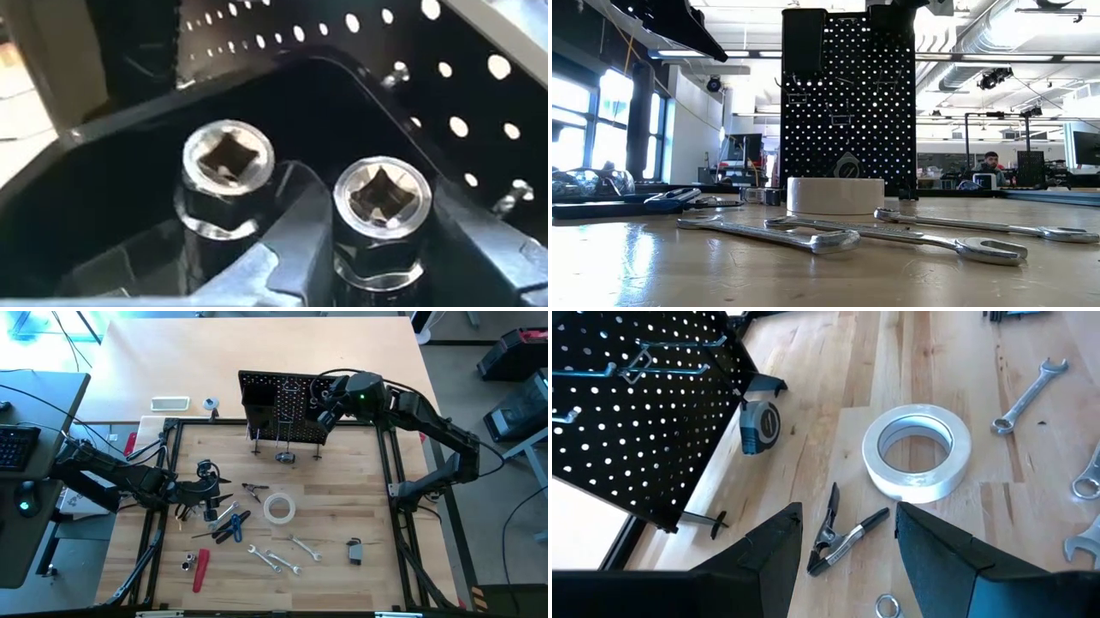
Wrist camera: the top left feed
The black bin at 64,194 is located 0.08 meters from the end effector's fingertips.
